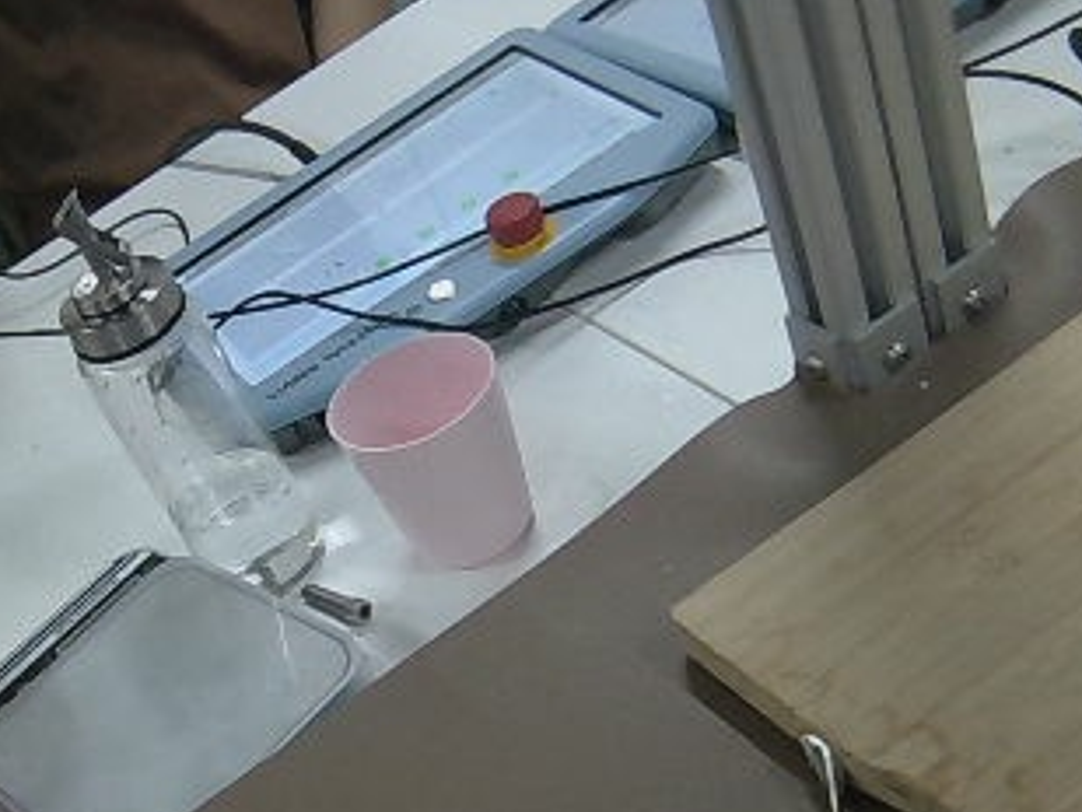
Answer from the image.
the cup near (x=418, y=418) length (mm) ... 99
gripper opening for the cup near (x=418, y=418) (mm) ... 63
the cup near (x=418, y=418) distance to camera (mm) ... 698
